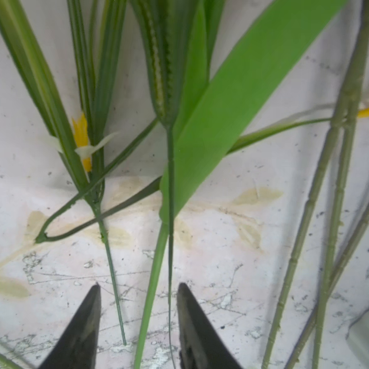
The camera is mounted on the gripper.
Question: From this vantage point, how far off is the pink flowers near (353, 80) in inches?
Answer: 4.4

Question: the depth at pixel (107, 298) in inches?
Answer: 5.4

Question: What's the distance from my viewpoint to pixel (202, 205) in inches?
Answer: 4.9

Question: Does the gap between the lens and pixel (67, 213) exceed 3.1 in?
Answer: Yes.

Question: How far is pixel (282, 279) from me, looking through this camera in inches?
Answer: 6.3

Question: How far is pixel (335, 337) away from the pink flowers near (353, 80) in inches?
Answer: 7.3

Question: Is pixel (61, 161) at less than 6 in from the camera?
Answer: Yes.

